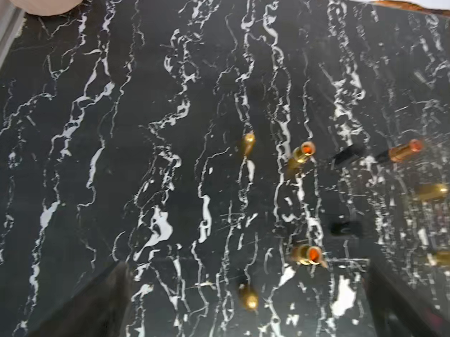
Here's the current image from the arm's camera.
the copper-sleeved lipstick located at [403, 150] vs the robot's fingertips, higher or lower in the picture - higher
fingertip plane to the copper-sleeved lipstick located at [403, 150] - 210 mm
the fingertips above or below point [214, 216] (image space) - below
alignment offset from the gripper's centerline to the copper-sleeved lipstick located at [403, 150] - right by 198 mm, down by 66 mm
